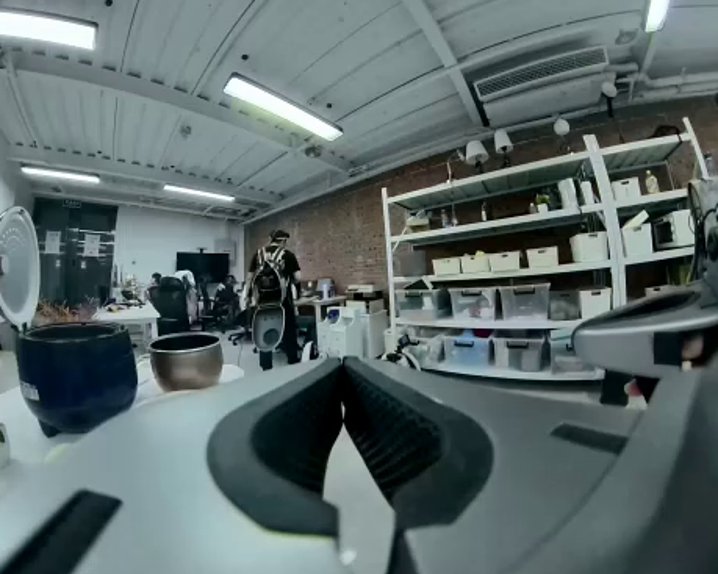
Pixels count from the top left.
Which is the closer of the two, the backpack located at (271,274) or pixel (247,235)?
1: the backpack located at (271,274) 2: pixel (247,235)
=> 1
Looking at this photo, would you say pixel (274,216) is nearer to the camera than pixel (130,294)?
1: No 2: Yes
=> 1
In this picture, how far from the camera is pixel (205,261)?
1: 7.6 meters 2: 2.5 meters 3: 4.4 meters 4: 13.3 meters
=> 3
distance camera pixel (154,391)
1: 0.5 meters 2: 1.9 meters 3: 1.0 meters 4: 0.3 meters
=> 1
Find the depth of pixel (127,279).
1: 1.2 meters 2: 1.9 meters 3: 4.1 meters 4: 2.8 meters
=> 4
